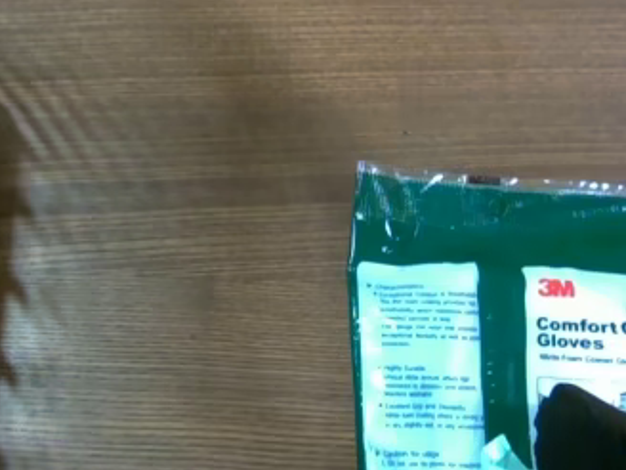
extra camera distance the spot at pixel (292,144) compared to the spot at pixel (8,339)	4.1 centimetres
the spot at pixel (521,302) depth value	28.4 centimetres
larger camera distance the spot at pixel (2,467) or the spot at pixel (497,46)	The spot at pixel (497,46)
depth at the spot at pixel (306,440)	27.1 centimetres
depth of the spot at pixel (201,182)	29.1 centimetres
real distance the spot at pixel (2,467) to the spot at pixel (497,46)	30.8 centimetres
